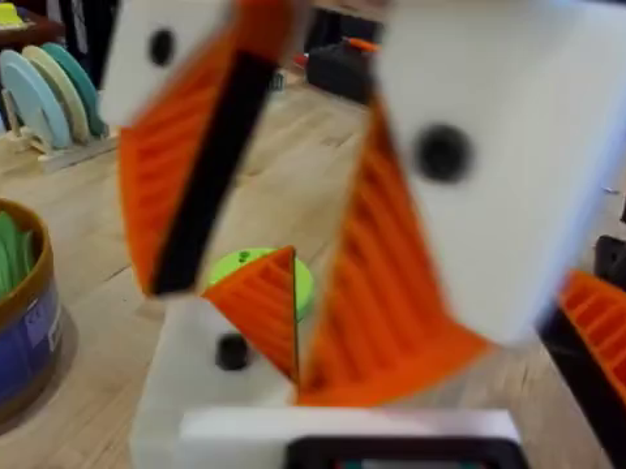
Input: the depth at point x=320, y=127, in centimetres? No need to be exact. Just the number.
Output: 73
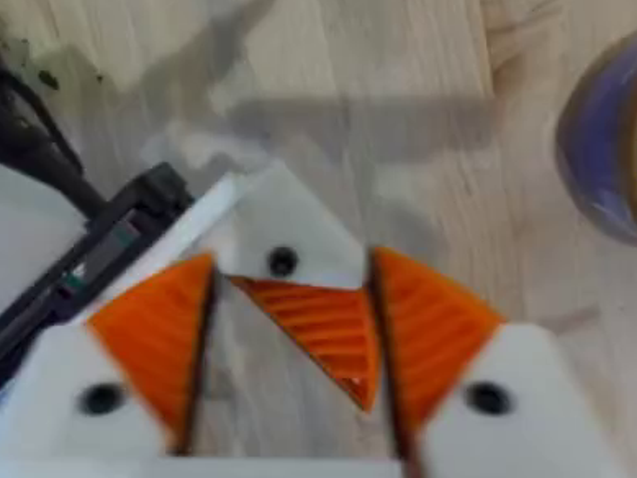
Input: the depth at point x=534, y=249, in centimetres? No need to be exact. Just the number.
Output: 39
